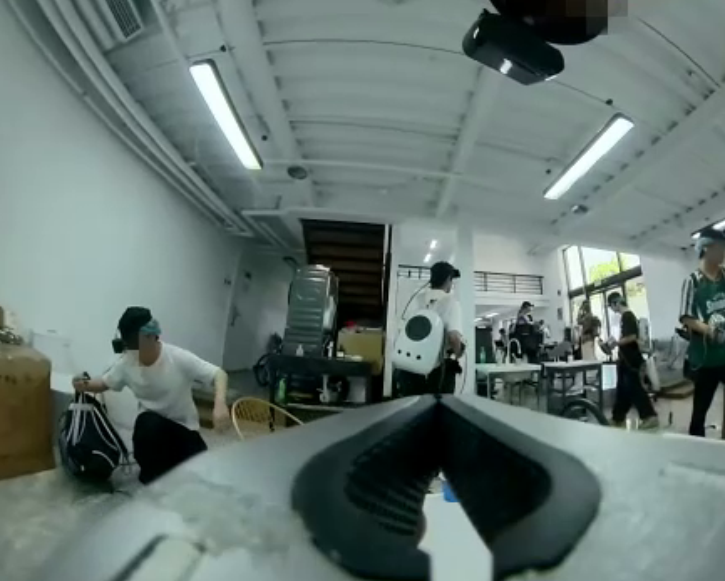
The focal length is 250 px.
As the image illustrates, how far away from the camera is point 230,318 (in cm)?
405.8

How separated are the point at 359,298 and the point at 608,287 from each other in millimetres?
5556

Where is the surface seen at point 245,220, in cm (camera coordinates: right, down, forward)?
(-172.4, -97.5, 358.7)

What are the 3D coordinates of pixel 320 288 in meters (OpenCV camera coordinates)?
(-0.517, -0.018, 3.192)

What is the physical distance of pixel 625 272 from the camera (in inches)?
144.28

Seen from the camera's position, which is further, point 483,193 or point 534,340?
point 534,340

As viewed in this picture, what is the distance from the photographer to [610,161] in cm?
151.6

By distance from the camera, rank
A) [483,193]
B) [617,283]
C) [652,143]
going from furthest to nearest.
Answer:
1. [617,283]
2. [483,193]
3. [652,143]

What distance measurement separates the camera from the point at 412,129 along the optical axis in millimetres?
1912

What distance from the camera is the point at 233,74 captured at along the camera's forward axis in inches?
60.82

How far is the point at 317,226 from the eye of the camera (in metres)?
3.637

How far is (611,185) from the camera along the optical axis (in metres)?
1.710

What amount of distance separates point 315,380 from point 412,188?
8.071 feet

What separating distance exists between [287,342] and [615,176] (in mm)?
4199

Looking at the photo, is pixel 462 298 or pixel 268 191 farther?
pixel 268 191

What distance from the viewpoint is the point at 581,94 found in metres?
1.062

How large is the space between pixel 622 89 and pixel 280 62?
2.548 m

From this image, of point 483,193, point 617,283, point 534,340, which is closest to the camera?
point 483,193

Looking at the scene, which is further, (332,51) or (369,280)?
(369,280)

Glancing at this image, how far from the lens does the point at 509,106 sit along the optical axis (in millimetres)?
1411

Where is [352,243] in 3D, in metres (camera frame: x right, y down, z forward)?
(-0.163, -0.702, 3.823)

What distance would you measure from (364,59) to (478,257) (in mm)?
4178

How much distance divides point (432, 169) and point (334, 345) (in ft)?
7.053
